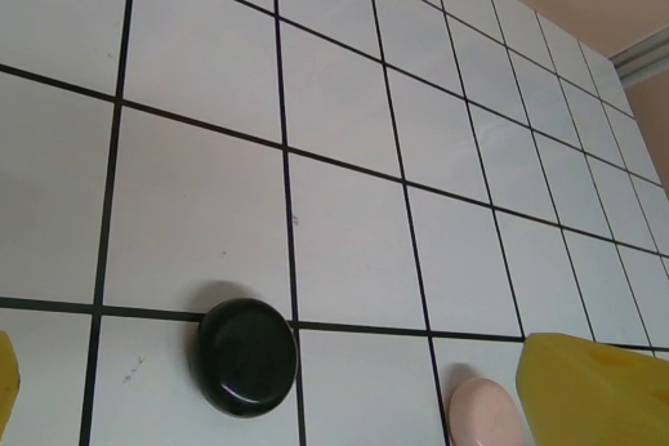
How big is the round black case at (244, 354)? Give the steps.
Real size ≈ 4.8 cm
Opposite edges: (244, 298), (244, 416)
Size in the image = 416 - 298 = 118 px
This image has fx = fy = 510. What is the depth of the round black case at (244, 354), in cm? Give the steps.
Distance = focal length · real size / size in the image = 510 · 4.8 / 118 = 20.7 cm
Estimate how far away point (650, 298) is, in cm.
49.4
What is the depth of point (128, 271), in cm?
21.9
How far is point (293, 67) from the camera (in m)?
0.331
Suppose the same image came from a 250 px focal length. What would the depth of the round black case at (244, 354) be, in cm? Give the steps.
Distance = focal length · real size / size in the image = 250 · 4.8 / 118 = 10.2 cm
